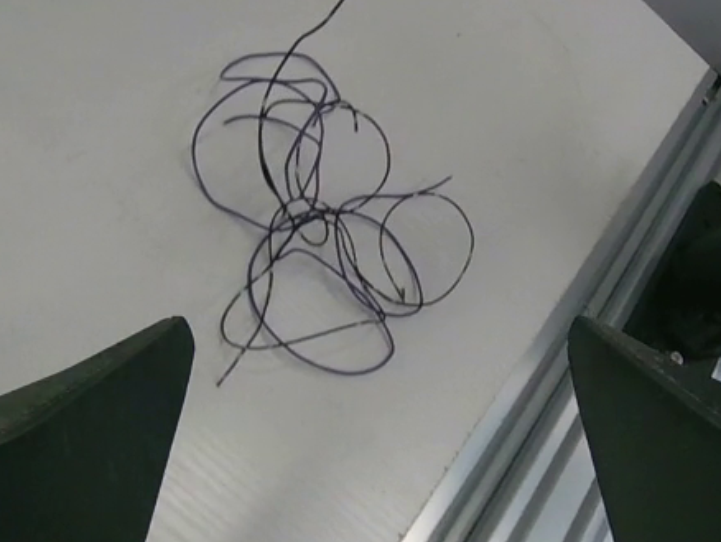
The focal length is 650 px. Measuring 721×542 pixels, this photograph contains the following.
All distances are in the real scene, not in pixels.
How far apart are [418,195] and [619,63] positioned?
0.268m

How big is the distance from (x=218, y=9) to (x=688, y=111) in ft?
1.381

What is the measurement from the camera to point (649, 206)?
500 millimetres

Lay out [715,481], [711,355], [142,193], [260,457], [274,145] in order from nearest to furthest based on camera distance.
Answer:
[715,481]
[260,457]
[142,193]
[274,145]
[711,355]

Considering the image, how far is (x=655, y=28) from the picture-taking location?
59.7 centimetres

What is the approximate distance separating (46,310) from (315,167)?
6.79 inches

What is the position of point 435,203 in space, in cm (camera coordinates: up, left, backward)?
(4.5, -5.0, -42.7)

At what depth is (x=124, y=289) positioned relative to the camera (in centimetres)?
33.5

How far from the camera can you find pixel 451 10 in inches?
19.79

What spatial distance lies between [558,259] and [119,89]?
0.998 feet

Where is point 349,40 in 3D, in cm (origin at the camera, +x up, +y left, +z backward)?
(16.3, 0.7, -45.3)

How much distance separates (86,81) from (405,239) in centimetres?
20.9

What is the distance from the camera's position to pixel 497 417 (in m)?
0.387

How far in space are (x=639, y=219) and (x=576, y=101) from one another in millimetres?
110

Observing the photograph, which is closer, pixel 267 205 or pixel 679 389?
pixel 679 389

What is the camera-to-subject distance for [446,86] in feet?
1.542

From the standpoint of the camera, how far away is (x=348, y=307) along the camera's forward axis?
37.7cm

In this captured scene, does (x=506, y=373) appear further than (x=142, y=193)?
Yes

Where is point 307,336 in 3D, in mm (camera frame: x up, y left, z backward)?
(-36, 29, -361)

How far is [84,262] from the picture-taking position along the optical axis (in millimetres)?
333

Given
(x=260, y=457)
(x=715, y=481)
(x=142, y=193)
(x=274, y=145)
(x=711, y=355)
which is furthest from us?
(x=711, y=355)

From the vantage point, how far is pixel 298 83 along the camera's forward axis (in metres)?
0.423

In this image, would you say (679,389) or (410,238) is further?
(410,238)
